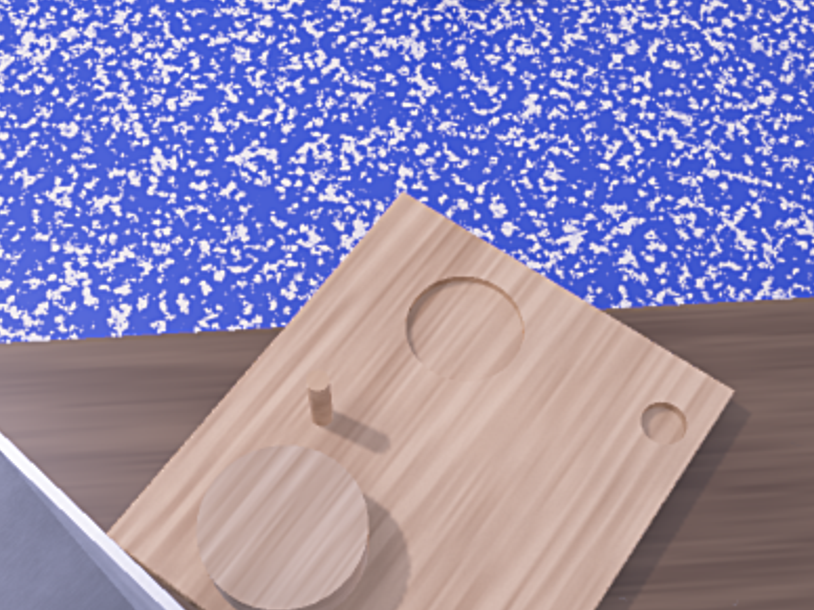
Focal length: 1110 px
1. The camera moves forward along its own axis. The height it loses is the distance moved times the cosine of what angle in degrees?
About 29°
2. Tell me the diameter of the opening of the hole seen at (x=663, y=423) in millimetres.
About 15mm
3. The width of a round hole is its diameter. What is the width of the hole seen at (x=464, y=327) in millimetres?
About 41mm
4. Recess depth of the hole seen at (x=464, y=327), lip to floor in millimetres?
About 4mm
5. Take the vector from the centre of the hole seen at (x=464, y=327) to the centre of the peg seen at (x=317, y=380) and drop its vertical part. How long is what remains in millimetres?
About 59mm
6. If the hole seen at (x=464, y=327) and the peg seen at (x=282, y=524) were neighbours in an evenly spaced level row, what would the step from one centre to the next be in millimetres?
About 97mm
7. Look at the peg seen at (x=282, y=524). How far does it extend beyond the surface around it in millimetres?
About 19mm
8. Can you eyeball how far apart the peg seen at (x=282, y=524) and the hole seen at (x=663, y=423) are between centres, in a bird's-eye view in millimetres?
About 130mm
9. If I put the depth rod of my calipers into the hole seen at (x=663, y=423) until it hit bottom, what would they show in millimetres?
About 5mm
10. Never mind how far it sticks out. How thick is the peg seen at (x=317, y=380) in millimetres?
About 7mm
